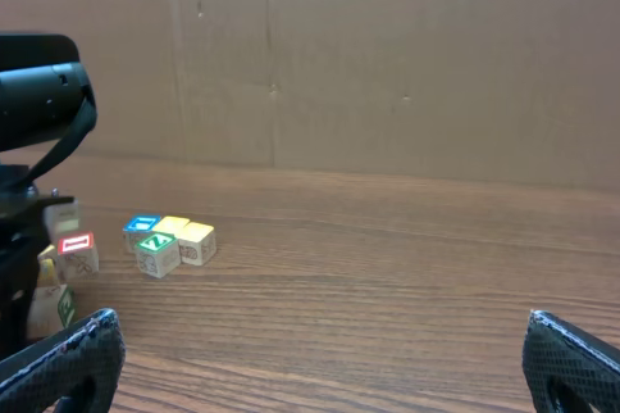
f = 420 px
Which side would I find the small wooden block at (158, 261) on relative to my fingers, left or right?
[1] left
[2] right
1
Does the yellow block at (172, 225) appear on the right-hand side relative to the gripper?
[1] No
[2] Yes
1
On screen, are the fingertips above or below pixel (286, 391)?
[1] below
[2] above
2
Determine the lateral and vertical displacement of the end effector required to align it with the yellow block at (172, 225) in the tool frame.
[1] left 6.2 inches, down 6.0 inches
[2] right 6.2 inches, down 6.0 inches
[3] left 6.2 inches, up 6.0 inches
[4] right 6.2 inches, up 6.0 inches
1
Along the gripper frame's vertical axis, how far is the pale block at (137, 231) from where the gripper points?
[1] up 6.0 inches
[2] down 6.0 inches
2
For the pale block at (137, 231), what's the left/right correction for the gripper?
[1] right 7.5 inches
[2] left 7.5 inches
2
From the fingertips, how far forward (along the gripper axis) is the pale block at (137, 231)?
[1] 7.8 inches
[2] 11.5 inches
2
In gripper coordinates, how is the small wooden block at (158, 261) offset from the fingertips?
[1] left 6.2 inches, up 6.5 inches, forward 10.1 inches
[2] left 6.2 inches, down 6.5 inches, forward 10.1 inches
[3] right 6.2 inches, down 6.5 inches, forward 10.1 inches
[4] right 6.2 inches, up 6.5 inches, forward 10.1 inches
2
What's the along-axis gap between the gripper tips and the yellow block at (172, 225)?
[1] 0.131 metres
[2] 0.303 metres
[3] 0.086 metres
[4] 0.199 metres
2
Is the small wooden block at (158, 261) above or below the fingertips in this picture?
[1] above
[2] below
1
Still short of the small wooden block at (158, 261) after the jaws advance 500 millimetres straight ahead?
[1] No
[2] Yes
1
